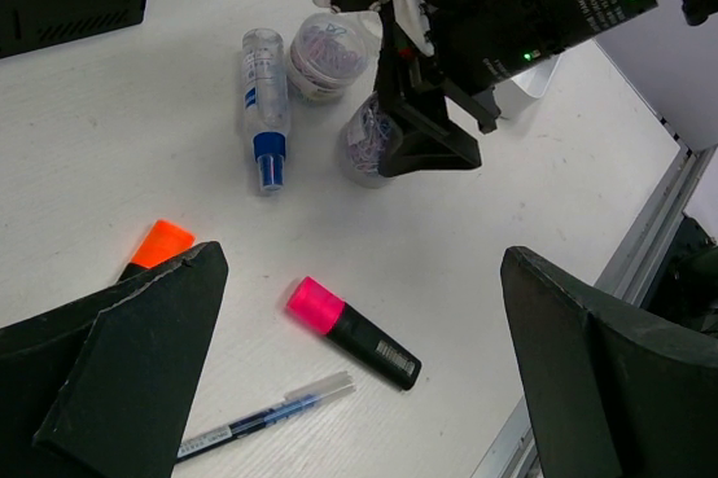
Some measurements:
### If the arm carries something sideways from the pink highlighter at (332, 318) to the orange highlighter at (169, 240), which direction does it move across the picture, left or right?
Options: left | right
left

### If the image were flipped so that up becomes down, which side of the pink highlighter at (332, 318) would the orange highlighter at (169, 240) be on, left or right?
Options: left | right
left

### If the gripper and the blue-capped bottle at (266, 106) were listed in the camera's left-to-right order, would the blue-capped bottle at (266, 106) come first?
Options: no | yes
yes

